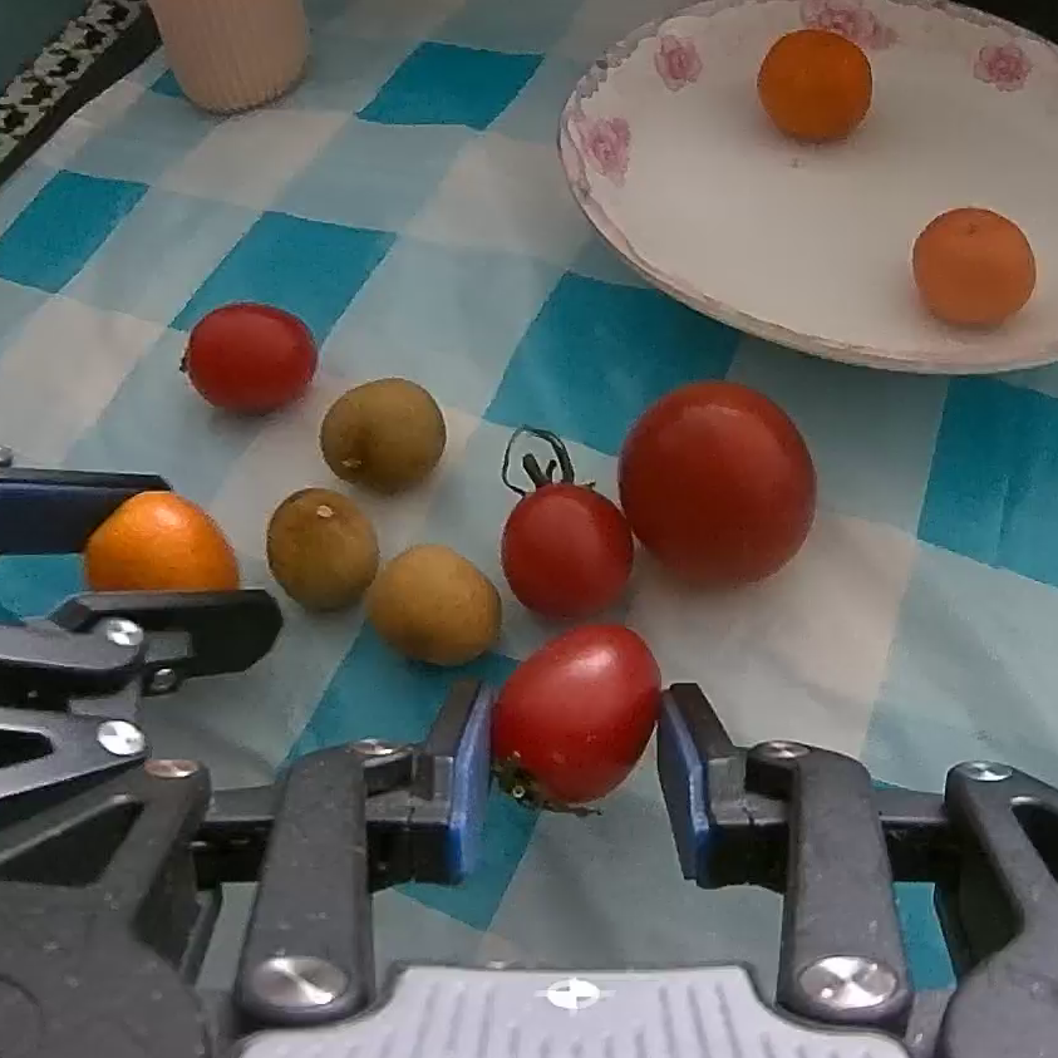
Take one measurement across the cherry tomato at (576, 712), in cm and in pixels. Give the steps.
Actual size ≈ 2.8 cm
Endpoints: (563, 809), (588, 625)
Size in pixels = √((588 − 563)² + (809 − 625)²) = 186 px
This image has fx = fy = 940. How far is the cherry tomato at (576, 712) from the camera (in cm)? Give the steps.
Depth = focal length × actual size / size in pixels = 940 × 2.8 / 186 = 14.2 cm
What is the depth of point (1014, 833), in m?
0.074
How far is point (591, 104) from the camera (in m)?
0.259
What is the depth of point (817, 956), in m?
0.061
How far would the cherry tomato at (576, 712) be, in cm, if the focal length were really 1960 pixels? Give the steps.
Depth = focal length × actual size / size in pixels = 1960 × 2.8 / 186 = 29.5 cm
